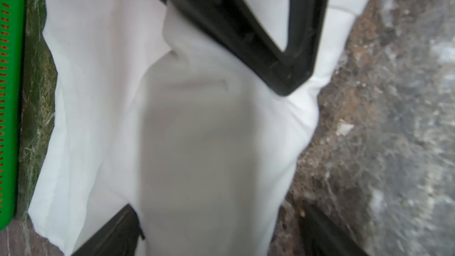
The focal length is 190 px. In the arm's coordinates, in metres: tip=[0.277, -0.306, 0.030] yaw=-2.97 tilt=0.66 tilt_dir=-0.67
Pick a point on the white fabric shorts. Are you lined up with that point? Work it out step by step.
White fabric shorts: pixel (96, 91)
Spot straight below the gripper: (236, 196)
Offset right in the picture ≈ -0.118 m
Offset up in the picture ≈ 0.062 m
Picture right, in the arm's axes = (cos(yaw), sin(yaw)) = (cos(-2.97), sin(-2.97)) = (-0.985, -0.171)
Picture up, in the arm's axes = (-sin(yaw), cos(yaw)) = (0.171, -0.985)
Move = offset right × picture right + offset up × picture up = -0.118 × (-0.985, -0.171) + 0.062 × (0.171, -0.985) = (0.127, -0.041) m
New position = tip + move = (0.277, -0.306) + (0.127, -0.041) = (0.404, -0.347) m
Distance to move = √(0.127² + (-0.041)²) = 0.133 m
Lined up (within 0.02 m)? 0.133 ≥ 0.02, so no
